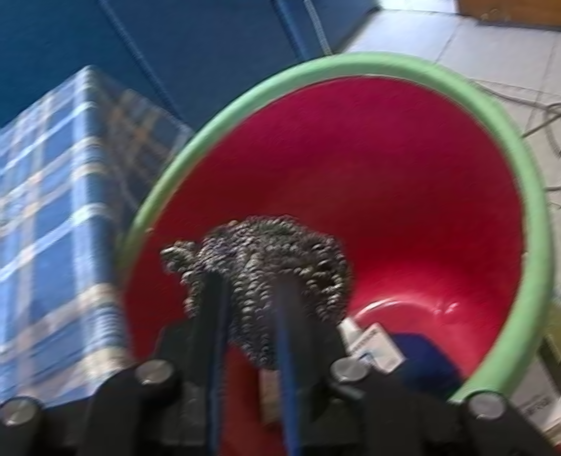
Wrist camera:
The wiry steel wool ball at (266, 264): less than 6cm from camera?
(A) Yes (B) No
(B)
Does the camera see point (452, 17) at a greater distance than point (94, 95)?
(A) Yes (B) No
(A)
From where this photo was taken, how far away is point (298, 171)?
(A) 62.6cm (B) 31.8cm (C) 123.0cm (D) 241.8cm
(B)
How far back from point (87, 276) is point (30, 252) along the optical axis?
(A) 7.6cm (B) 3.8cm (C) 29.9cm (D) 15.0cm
(B)
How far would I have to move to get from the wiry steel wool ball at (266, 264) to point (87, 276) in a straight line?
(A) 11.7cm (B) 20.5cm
(A)
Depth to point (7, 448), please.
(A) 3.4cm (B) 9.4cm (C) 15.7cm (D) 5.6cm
(D)
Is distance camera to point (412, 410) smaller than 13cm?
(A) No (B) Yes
(B)
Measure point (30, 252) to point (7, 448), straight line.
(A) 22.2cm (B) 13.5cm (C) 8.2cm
(A)
